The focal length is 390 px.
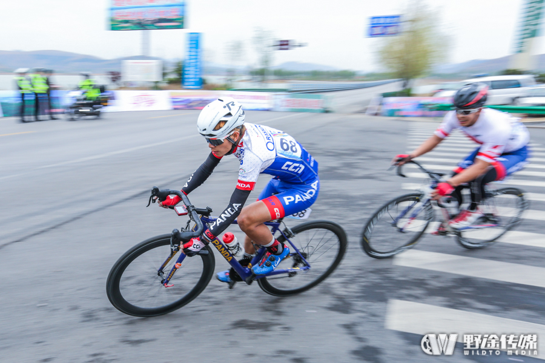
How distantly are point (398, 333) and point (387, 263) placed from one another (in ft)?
4.47

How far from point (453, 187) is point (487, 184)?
105 centimetres

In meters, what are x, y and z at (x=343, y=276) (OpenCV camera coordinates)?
(0.72, 0.96, 3.98)

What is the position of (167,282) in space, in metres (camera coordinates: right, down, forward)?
(-0.88, 0.85, 3.28)

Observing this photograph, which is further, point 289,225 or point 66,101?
point 66,101

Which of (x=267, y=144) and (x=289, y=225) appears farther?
(x=289, y=225)

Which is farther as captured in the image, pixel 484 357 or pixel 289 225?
pixel 289 225

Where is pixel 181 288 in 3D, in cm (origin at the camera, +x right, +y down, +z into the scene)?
(-77, 91, 331)

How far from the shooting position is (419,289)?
3.73m

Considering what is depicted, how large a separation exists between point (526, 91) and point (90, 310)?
22.3 meters

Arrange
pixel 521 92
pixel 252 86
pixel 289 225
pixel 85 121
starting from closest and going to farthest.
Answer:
pixel 289 225, pixel 85 121, pixel 521 92, pixel 252 86

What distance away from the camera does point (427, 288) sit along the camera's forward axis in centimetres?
374

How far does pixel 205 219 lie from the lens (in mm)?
3145

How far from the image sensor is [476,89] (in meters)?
3.99

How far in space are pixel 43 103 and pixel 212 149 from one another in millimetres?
16697

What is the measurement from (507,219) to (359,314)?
2.73 meters

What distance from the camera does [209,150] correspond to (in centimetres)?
1070

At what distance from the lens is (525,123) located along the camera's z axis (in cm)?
1767

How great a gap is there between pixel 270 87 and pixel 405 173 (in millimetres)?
31248

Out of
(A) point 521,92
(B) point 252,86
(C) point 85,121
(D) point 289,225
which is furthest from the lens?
(B) point 252,86

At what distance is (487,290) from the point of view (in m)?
3.73

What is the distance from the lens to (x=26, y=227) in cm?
514

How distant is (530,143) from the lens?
12094mm
